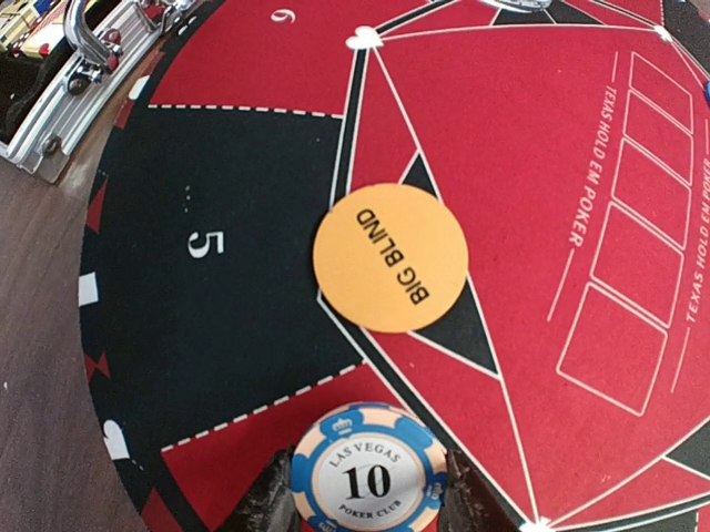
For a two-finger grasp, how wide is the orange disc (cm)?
About 4.9 cm.
